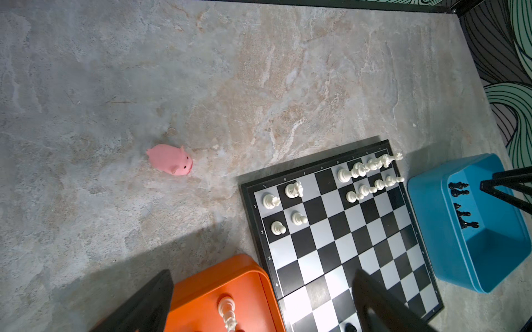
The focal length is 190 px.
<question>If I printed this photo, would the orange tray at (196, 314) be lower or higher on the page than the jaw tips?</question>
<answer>Lower</answer>
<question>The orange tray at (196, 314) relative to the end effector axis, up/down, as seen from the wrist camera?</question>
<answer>5.8 inches down</answer>
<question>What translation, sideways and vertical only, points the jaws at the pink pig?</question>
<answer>4.0 inches left, 0.1 inches up</answer>
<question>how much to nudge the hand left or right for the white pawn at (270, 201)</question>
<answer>0.5 inches right</answer>
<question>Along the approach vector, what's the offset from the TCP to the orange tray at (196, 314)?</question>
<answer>2.5 inches</answer>
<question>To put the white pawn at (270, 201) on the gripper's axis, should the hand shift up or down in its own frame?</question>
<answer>Down</answer>
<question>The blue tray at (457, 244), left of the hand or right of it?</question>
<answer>Right</answer>
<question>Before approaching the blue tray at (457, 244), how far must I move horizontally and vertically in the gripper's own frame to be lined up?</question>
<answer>12.3 inches right, 5.7 inches down</answer>
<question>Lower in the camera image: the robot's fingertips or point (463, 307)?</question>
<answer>Point (463, 307)</answer>
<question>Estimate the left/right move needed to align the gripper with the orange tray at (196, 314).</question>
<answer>2.9 inches left</answer>
